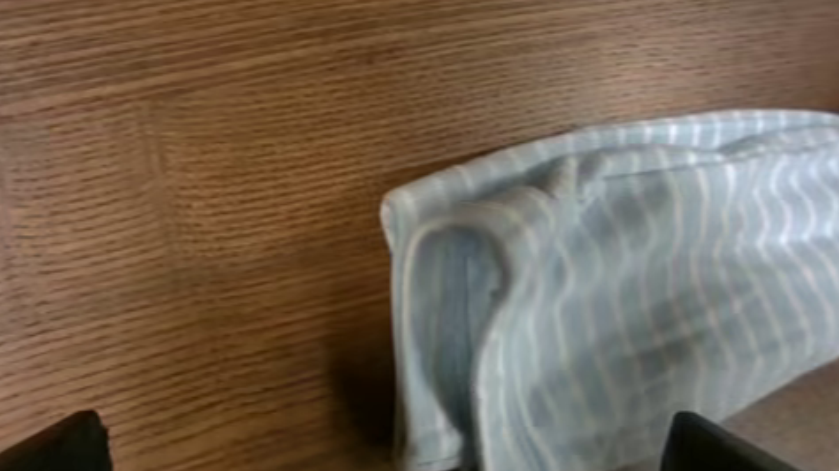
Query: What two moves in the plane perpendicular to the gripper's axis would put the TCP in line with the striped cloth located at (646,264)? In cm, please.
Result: 8.7 centimeters to the right, 2.1 centimeters down
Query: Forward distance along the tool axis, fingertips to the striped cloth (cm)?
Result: 9.9 centimeters
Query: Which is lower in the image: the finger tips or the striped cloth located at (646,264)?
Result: the finger tips
